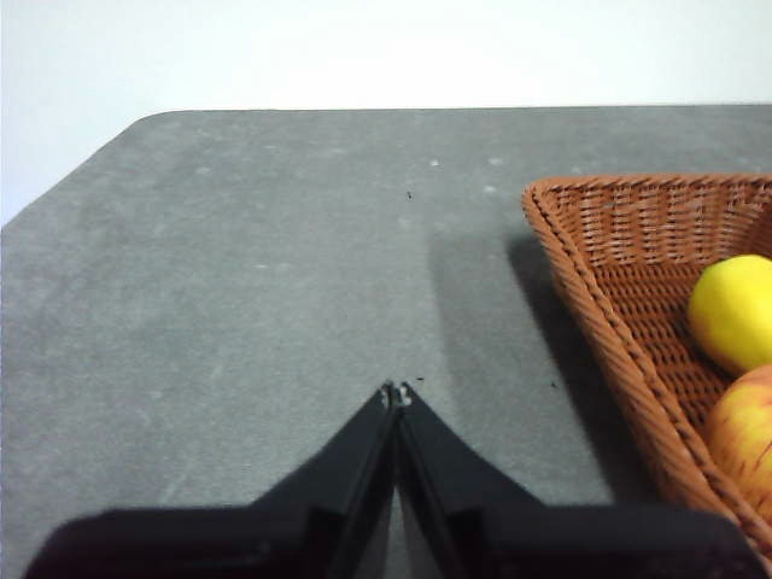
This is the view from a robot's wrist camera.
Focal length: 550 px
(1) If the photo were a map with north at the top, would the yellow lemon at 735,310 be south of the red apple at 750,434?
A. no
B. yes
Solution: A
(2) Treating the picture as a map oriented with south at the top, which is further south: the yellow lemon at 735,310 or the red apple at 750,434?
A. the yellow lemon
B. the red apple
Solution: A
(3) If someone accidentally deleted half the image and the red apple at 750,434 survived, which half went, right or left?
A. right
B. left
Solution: B
